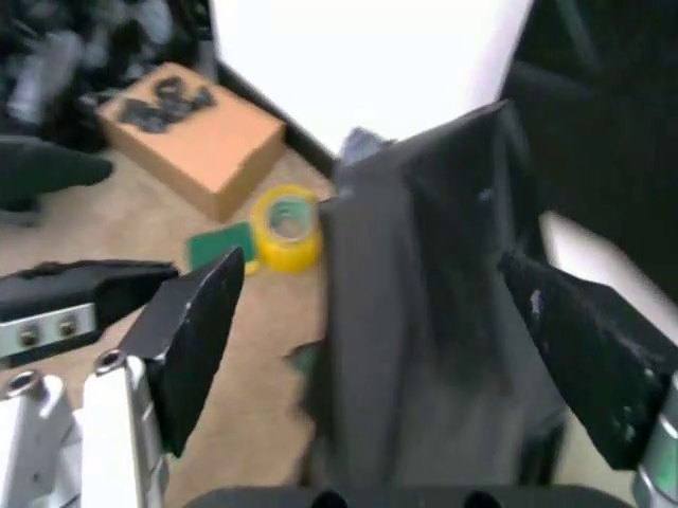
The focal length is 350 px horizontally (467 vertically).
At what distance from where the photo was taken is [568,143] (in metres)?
0.33

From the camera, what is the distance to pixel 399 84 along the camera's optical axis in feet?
1.47

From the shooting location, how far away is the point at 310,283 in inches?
21.21

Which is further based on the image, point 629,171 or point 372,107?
point 372,107

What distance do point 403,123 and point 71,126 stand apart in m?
0.56

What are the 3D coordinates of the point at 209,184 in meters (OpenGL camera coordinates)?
(-0.205, 0.085, -0.562)

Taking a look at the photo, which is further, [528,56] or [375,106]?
[375,106]

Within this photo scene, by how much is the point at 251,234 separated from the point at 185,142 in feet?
0.61

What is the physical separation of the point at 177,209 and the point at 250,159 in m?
0.14

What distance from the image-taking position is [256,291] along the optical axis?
525 mm

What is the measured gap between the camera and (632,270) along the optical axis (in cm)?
34.4

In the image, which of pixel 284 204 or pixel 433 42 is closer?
pixel 433 42

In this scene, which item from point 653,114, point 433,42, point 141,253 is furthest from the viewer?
point 141,253

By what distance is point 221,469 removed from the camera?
39.7cm

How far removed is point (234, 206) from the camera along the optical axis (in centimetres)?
59.1

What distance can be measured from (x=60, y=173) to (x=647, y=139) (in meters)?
0.43

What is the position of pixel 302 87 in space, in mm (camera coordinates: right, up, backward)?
(-55, 209, -576)

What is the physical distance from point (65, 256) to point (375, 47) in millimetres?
521

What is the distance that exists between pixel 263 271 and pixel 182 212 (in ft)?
0.58

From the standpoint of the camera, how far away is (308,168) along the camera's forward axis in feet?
2.13

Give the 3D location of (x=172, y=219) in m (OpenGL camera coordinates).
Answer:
(-0.279, 0.045, -0.589)

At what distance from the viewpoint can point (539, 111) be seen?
1.107 ft

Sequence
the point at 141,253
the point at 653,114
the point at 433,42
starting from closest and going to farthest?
1. the point at 653,114
2. the point at 433,42
3. the point at 141,253
